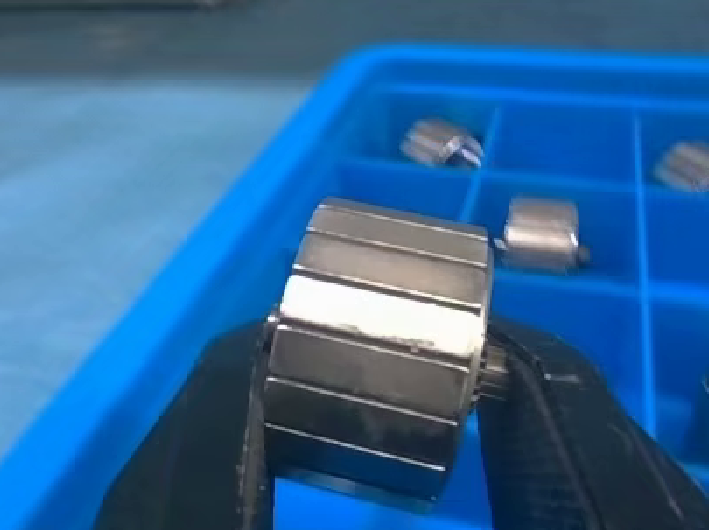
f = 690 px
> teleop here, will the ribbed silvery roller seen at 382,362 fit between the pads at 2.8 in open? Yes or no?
Yes
